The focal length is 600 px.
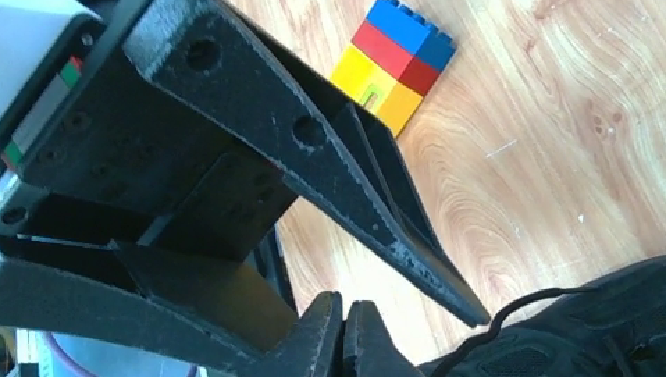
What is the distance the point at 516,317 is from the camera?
1.119 feet

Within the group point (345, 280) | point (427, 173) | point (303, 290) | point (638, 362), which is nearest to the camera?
point (638, 362)

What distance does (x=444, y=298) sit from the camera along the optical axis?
0.168 m

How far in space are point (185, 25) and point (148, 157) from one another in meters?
0.046

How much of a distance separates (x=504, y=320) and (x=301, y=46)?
31.8cm

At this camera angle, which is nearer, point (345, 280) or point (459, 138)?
point (459, 138)

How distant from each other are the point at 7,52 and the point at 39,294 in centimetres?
5.6

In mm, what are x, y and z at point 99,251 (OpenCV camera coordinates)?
(-63, 17, 164)

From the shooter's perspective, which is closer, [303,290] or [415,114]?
[415,114]

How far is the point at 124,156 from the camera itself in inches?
6.04

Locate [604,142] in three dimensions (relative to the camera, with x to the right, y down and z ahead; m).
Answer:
(0.152, -0.026, 0.326)

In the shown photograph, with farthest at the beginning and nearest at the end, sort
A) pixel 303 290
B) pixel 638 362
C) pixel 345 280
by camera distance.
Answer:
pixel 303 290, pixel 345 280, pixel 638 362

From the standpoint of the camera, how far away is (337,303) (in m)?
0.133

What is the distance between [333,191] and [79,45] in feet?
0.222

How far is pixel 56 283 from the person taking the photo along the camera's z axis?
0.482 feet

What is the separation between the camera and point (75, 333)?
0.157m

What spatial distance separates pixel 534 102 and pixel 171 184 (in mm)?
262

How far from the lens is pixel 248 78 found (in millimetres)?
137

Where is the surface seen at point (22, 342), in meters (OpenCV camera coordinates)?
(-0.457, 0.229, 0.892)

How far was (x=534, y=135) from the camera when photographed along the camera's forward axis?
35.9 cm

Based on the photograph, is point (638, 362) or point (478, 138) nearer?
point (638, 362)

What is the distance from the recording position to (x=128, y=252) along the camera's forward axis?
0.555ft

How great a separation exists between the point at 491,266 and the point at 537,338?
104mm
